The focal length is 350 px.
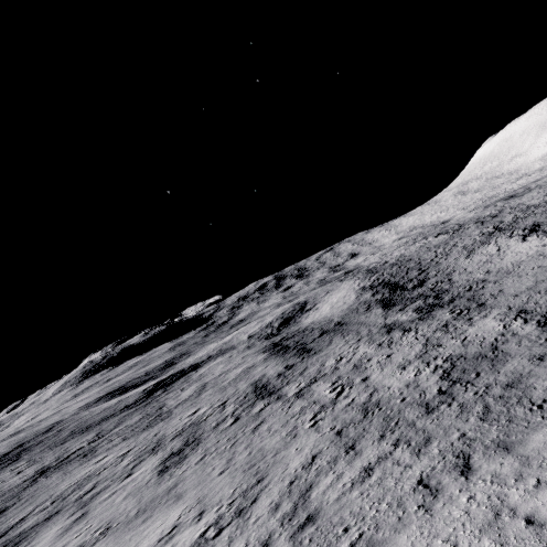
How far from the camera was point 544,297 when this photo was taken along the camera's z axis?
20.1 m

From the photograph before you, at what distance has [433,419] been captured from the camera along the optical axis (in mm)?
11719

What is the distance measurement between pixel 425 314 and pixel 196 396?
2295cm

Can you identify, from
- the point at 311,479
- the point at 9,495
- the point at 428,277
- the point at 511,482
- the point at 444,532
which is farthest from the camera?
the point at 428,277

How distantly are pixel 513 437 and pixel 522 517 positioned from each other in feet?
10.2

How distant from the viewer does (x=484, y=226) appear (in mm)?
58189

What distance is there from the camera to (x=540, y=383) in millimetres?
10860

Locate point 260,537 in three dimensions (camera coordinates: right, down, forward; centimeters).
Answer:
(-32, 709, 968)

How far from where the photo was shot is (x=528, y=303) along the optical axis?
2006cm

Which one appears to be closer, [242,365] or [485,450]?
[485,450]

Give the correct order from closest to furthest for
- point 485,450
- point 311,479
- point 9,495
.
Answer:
point 485,450 < point 311,479 < point 9,495

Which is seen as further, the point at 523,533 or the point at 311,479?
the point at 311,479

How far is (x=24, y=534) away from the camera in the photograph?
66.9 feet

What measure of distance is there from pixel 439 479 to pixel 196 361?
58393 mm

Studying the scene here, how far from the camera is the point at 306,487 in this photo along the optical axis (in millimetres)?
11227

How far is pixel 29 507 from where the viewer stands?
82.2ft

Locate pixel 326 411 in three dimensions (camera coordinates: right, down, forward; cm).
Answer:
(267, 681, 1746)

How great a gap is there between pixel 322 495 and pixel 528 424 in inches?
231

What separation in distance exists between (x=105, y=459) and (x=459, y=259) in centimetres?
4490

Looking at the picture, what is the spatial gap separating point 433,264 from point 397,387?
125ft

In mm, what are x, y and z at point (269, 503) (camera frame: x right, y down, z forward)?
(-93, 7258, 11344)

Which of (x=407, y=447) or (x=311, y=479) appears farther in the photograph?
(x=311, y=479)

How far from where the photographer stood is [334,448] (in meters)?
13.1
